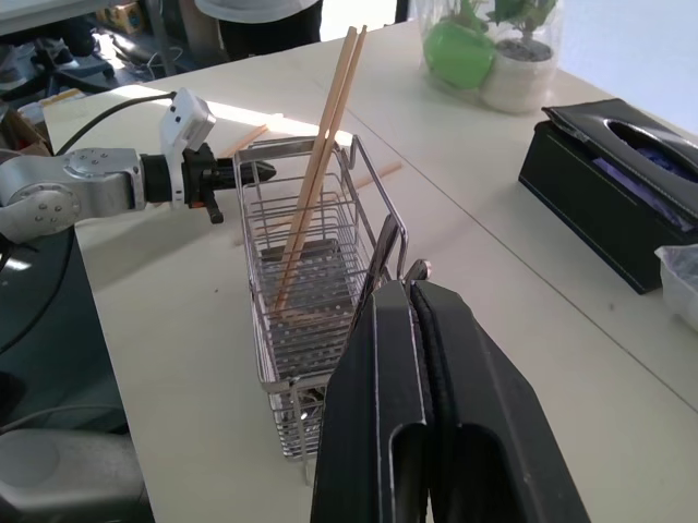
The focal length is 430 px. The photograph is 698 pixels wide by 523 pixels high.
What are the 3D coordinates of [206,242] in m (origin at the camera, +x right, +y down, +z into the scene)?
(-0.145, -0.020, 0.455)

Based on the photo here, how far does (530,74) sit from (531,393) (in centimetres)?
66.8

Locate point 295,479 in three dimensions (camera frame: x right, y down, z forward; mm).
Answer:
(-35, 158, 308)

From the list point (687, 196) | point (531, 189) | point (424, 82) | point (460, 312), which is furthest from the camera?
point (424, 82)

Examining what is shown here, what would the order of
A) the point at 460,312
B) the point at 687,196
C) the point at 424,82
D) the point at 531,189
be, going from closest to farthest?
1. the point at 460,312
2. the point at 687,196
3. the point at 531,189
4. the point at 424,82

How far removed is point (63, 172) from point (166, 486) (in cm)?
27.5

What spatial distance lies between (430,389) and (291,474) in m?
0.29

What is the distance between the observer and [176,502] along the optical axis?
0.30 m

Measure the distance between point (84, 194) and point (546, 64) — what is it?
620 mm

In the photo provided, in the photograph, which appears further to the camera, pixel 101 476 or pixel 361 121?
pixel 361 121

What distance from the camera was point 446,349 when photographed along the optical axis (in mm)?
67

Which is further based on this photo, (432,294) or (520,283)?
(520,283)

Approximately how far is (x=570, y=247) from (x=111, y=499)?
579mm

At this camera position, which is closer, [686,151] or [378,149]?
[686,151]

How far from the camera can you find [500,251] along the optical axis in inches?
18.46

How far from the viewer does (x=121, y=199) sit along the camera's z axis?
404 mm

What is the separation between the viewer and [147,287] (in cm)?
41.8

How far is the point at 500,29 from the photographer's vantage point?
575 mm

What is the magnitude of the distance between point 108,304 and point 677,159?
582 mm

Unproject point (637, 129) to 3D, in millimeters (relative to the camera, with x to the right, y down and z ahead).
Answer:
(321, -145, 464)

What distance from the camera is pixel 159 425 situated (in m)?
0.34

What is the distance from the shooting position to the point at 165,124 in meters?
0.42

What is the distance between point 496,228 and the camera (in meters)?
0.49
